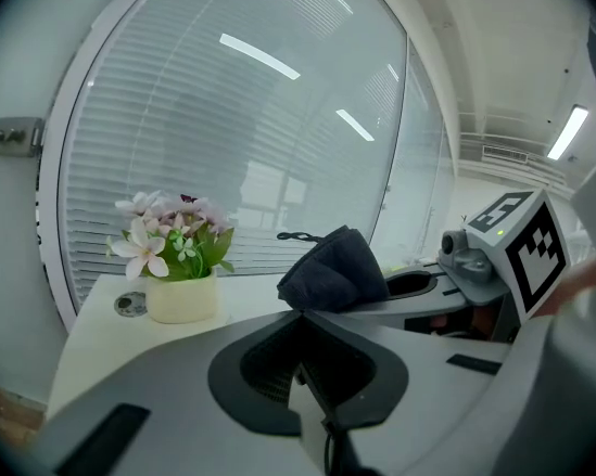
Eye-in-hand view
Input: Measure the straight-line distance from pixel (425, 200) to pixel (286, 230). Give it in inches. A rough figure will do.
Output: 54in
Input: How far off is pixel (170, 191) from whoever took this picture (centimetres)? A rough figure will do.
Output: 29cm
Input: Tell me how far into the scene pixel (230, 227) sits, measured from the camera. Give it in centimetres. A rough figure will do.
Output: 28cm
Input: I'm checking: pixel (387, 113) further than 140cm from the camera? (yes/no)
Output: no
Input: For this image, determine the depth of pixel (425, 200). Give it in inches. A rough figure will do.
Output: 47in
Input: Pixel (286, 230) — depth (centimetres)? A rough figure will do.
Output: 50cm
